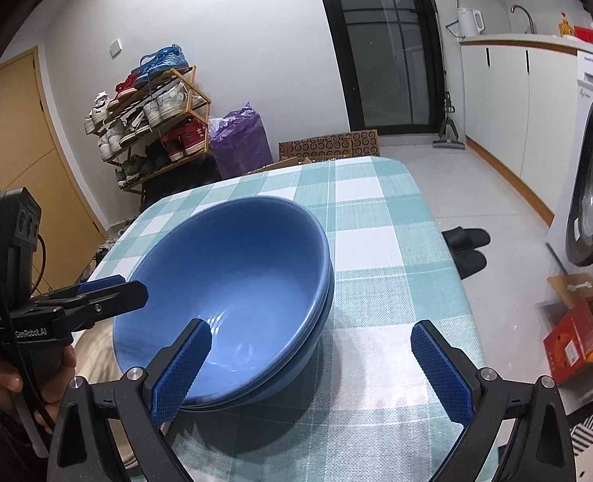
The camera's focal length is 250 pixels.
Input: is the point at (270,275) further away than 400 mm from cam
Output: no
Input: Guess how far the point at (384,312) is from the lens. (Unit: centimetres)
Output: Estimated at 21.1 cm.
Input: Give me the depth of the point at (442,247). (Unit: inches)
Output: It's roughly 9.9 in from the lens.
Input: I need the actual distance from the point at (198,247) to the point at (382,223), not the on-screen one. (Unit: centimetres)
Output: Straight line: 22.8 cm.
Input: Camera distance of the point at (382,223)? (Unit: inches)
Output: It's 12.2 in away.
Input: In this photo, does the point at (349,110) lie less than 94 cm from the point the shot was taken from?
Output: no
